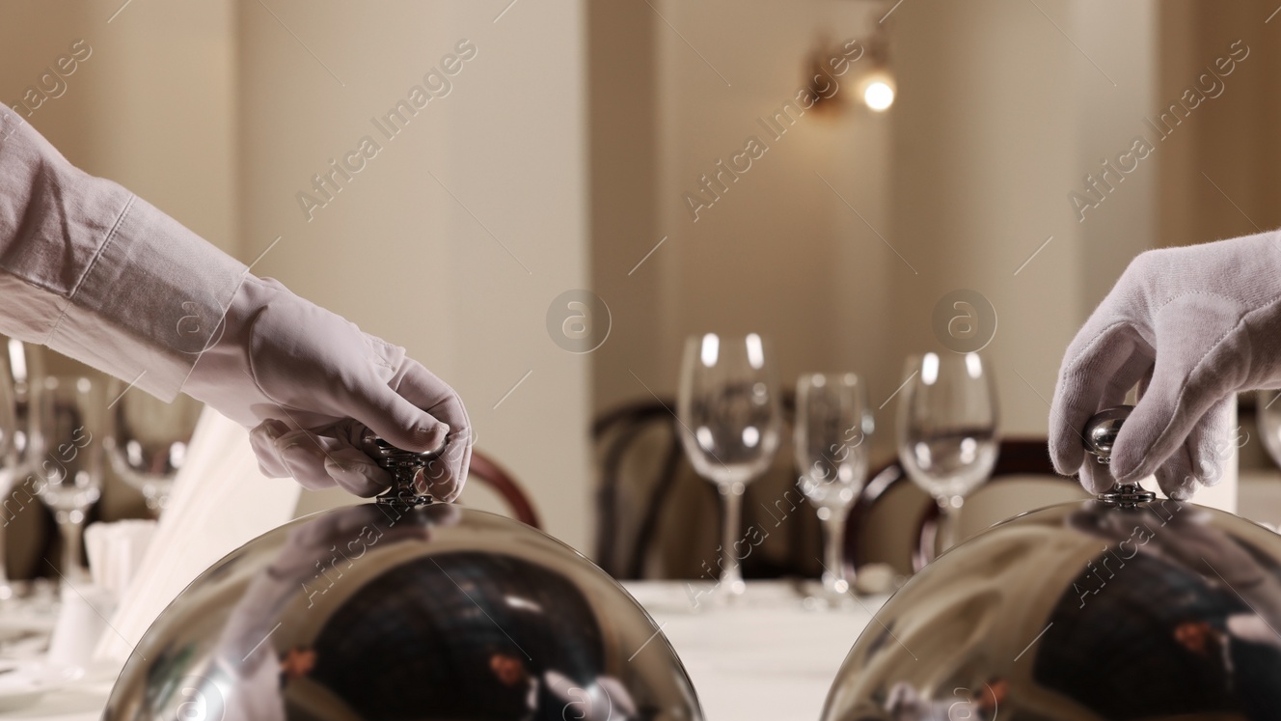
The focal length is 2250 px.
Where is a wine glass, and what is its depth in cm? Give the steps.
Position in the image: (730, 428)
Edges: (727, 335), (733, 595)
Apparent size = sqrt((733 - 727)^2 + (595 - 335)^2) = 260 px
Real size: about 22.6 cm
Depth = focal length * real size / apparent size = 2250 * 22.6 / 260 = 195.6 cm
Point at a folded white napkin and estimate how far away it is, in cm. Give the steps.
Position in the image: (201, 525)
Edges: (105, 658), (251, 448)
Apparent size = sqrt((251 - 105)^2 + (658 - 448)^2) = 256 px
Real size: about 14.9 cm
Depth = focal length * real size / apparent size = 2250 * 14.9 / 256 = 131.0 cm
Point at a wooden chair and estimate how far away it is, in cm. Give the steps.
Position in the image: (928, 524)
Edges: (843, 540), (1049, 448)
Apparent size = sqrt((1049 - 843)^2 + (540 - 448)^2) = 226 px
Real size: about 24.0 cm
Depth = focal length * real size / apparent size = 2250 * 24.0 / 226 = 238.9 cm
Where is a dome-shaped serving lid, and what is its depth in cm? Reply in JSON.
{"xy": [1131, 705], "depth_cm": 84.4}
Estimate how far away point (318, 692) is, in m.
0.855
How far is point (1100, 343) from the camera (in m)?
0.964
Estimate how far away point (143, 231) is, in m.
0.978
